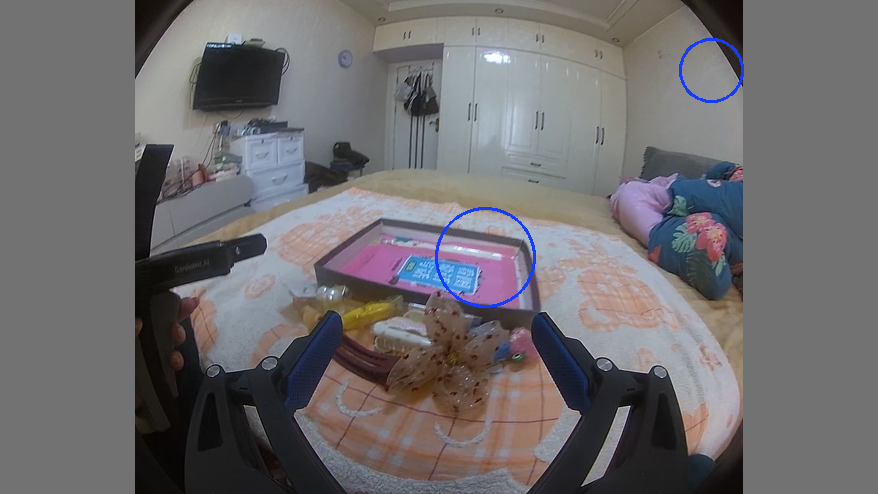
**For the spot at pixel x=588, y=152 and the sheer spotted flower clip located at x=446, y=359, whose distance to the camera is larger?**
The spot at pixel x=588, y=152.

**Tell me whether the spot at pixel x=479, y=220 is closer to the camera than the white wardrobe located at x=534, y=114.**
Yes.

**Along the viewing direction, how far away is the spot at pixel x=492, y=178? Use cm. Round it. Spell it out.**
One hundred sixty-one centimetres.

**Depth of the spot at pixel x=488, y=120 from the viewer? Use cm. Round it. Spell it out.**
Two hundred forty-one centimetres.

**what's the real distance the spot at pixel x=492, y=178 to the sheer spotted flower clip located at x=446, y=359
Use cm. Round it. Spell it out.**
One hundred sixty centimetres.

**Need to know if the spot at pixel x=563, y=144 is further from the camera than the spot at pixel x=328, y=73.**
Yes.

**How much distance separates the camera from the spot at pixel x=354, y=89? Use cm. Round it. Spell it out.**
Two hundred twenty-six centimetres.

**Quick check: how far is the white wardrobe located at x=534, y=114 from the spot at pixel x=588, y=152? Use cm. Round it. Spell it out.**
Seventy-nine centimetres.

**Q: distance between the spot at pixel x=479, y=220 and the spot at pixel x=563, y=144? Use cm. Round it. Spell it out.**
Two hundred forty-four centimetres.

